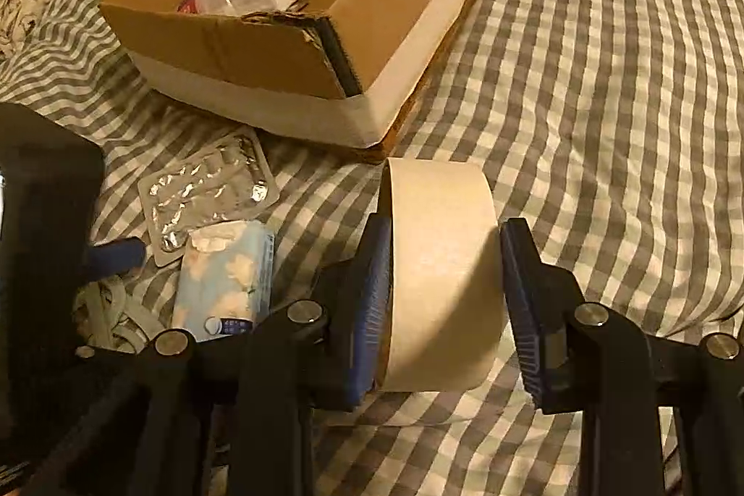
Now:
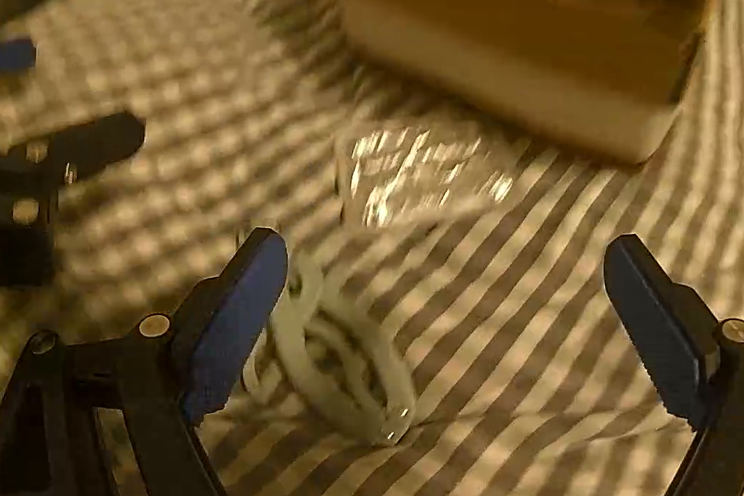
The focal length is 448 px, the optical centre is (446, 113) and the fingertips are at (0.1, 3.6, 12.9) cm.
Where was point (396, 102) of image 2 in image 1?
[188, 133]
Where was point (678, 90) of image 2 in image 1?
[352, 81]
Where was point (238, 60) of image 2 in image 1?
[74, 125]
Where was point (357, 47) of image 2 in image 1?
[159, 91]
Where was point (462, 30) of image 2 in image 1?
[189, 63]
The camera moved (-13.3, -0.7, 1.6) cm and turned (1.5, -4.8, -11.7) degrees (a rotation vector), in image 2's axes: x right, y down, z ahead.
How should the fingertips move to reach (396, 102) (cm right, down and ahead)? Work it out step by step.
In image 1: (188, 133)
Lens distortion: too large to triangulate
Estimated depth ~ 28.8 cm
Right of the camera = (x - centre x) * depth / focal length = (396 - 446) * 28.8 / 448 = -3.2 cm
Down from the camera = (y - centre y) * depth / focal length = (102 - 113) * 28.8 / 448 = -0.7 cm
Offset = (right, down, depth) - fingertips = (-3.2, -0.7, 28.8) - (0.1, 3.6, 12.9) = (-3.3, -4.3, 15.9) cm
Between the fingers? no
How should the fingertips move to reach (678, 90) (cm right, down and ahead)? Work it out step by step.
In image 1: (352, 81)
Lens distortion: too large to triangulate
Estimated depth ~ 19.0 cm
Right of the camera ~ 10.9 cm
Down from the camera ~ -1.0 cm
Offset = (right, down, depth) - fingertips = (10.9, -1.0, 19.0) - (0.1, 3.6, 12.9) = (10.8, -4.6, 6.1) cm
Between the fingers? no
